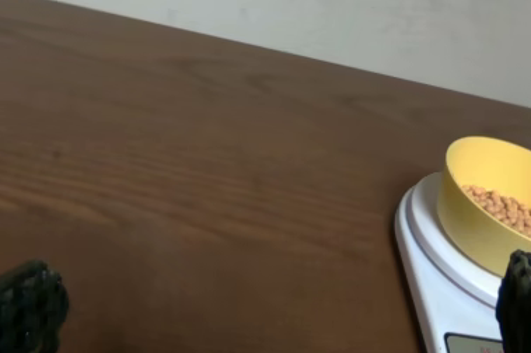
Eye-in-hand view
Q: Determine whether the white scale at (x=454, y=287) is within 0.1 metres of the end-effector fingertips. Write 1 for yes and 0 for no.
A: 0
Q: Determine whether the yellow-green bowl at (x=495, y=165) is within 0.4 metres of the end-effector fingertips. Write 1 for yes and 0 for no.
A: 1
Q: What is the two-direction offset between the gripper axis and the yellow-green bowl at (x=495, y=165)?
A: 0.172 metres right / 0.120 metres down
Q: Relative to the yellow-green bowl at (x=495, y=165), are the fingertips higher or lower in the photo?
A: lower
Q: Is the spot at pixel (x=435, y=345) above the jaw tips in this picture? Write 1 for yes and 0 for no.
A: 0
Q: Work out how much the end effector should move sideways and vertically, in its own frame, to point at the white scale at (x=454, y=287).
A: 0.114 metres right / 0.158 metres down
